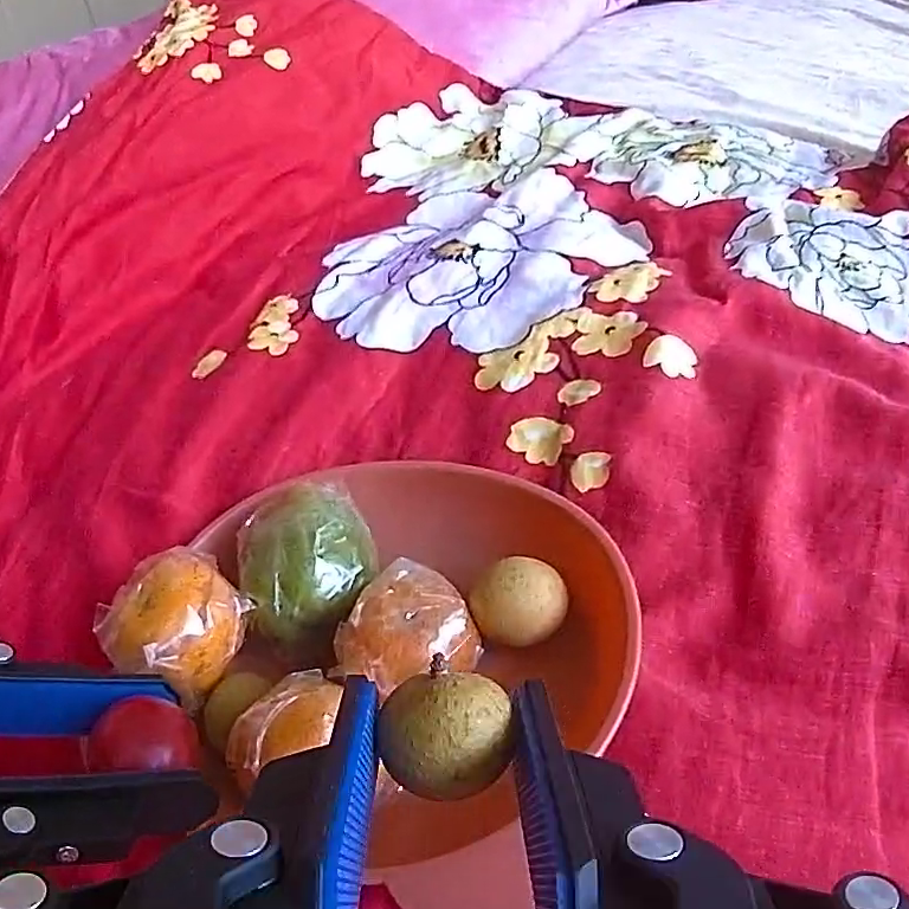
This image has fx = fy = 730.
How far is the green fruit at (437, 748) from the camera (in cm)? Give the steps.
True size ≈ 2.1 cm
Edges: (416, 793), (474, 672)
Apparent size = √((474 - 416)² + (793 - 672)²) = 134 px
Distance from the camera = focal length · true size / apparent size = 730 · 2.1 / 134 = 11.4 cm
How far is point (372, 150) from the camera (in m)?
0.427
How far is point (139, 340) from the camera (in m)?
0.352
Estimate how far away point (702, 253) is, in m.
0.300
